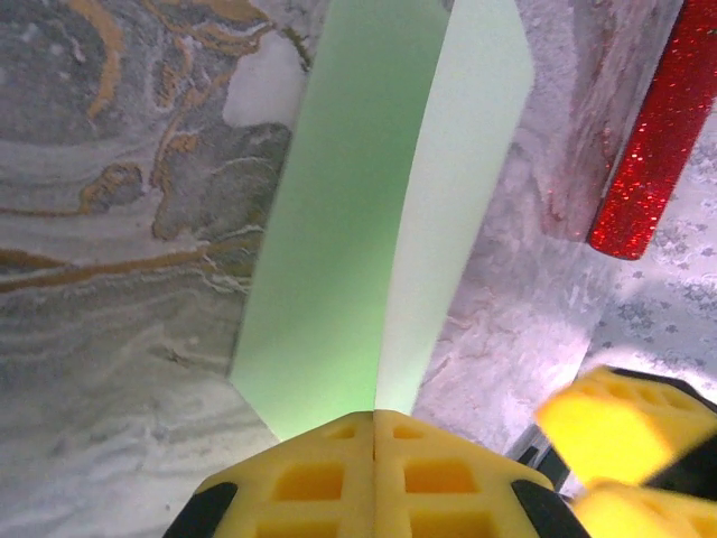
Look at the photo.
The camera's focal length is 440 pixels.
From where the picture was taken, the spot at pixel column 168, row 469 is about 9.7 centimetres away.
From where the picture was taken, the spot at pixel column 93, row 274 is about 7.0 centimetres away.
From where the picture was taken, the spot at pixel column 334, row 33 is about 8.8 centimetres away.
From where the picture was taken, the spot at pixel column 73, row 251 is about 6.6 centimetres away.
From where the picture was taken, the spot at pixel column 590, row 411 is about 15.8 centimetres away.
